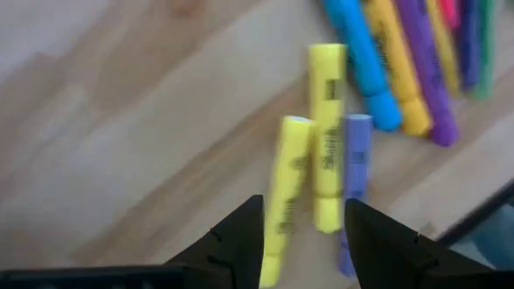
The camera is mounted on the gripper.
> are my fingertips right of the turquoise marker seen at <362, 43>? True or false?
False.
> With a reach of 1.3 inches from the fingertips, would the gripper be unable to touch the yellow marker seen at <294, 141> without moving the arm? True or false?
True.
> The yellow marker seen at <294, 141> won't move. To reach it, does the turquoise marker seen at <362, 43> go up or down in the image?
Down.
